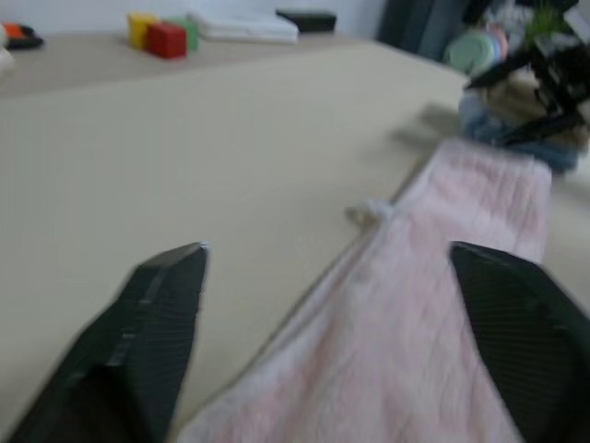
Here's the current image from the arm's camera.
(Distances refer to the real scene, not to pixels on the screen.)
Calculate the distance from point (466,293) to point (560,82).
39.4 centimetres.

Point (573,123) and point (293,269): which one is nearer to the camera?
Point (293,269).

Is point (282,323) nearer to the point the photo was taken from than point (560,82)? Reply YES or NO.
YES.

Compare the depth of point (101,331) and point (199,426). Which is farther?
Point (199,426).

How far away does point (466,293) sit from the point where this was shot?
9.4 centimetres.

